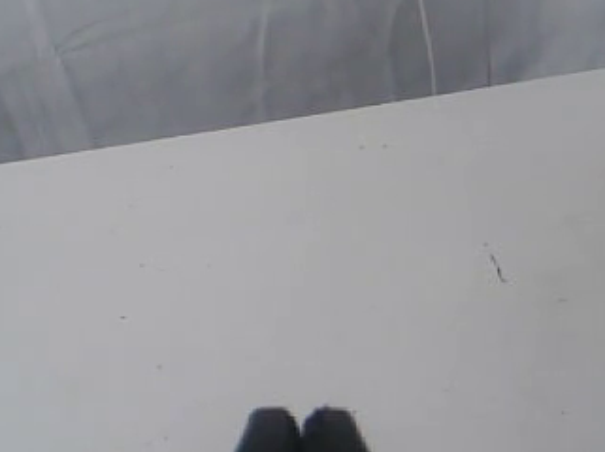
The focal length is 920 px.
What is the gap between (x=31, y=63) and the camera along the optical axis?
757 millimetres

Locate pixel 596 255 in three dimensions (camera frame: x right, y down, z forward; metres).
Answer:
(0.147, 0.015, 0.469)

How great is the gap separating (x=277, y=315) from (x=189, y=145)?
0.287 m

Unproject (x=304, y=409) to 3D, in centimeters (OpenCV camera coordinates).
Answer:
(0.1, 7.8, 39.1)

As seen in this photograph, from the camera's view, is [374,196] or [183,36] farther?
[183,36]

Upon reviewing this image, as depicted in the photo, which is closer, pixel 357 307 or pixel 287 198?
pixel 357 307

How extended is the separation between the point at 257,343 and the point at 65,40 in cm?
40.3

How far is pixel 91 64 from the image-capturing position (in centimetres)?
75.7

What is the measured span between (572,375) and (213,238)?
0.802 ft

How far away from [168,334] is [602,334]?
0.206 m

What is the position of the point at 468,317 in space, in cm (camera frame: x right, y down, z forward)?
(7.8, 4.3, 43.5)

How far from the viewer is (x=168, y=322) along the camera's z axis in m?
0.476

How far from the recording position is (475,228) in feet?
1.689

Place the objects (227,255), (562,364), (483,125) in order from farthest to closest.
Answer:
(483,125)
(227,255)
(562,364)

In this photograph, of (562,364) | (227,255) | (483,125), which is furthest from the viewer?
(483,125)

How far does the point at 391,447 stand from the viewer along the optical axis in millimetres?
363

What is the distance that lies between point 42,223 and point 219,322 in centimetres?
21.0

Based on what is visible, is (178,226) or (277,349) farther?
(178,226)

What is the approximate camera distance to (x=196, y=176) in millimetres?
659

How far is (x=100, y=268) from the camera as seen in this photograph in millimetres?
545

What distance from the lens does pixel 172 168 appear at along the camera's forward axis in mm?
679

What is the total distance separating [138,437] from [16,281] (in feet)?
0.630

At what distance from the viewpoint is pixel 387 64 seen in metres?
0.753
